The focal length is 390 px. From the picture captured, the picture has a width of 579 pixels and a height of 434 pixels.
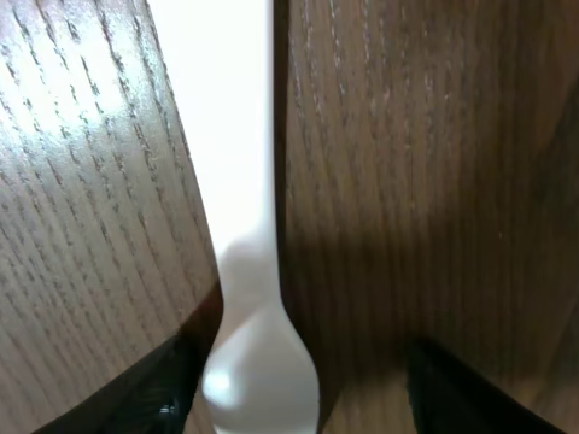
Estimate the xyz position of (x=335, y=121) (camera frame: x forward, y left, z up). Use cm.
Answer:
(7.3, -0.9, 1.8)

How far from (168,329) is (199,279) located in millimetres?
17

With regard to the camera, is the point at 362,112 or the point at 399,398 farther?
the point at 399,398

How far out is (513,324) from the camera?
0.092 meters

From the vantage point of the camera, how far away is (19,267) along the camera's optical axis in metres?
0.087

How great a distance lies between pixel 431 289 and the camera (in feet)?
0.288

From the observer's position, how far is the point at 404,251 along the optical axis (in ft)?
0.276

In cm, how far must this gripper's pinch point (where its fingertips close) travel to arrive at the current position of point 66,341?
5.5

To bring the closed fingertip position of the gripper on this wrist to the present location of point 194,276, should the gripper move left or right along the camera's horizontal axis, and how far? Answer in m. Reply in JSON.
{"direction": "left", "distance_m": 0.022}

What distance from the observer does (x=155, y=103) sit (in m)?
0.072

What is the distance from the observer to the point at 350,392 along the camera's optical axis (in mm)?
101

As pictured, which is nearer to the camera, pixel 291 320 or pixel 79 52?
pixel 79 52

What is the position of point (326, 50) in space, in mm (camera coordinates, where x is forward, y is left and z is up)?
(68, -6, 29)

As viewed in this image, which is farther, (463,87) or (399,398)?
(399,398)

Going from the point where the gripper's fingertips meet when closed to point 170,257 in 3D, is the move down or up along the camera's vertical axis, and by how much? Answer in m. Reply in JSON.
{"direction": "up", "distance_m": 0.025}

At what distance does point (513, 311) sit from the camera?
90 millimetres

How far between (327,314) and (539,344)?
0.053 meters

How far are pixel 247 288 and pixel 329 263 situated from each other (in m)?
0.018

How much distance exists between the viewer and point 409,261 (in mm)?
85

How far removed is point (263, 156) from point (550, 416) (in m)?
0.105

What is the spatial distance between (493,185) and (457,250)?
0.62 inches

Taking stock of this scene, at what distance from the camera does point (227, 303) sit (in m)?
0.082

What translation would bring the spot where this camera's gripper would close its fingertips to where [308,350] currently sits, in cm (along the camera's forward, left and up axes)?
(0.0, -0.4, 0.1)

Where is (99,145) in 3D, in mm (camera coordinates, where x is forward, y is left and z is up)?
(75, 36, 14)
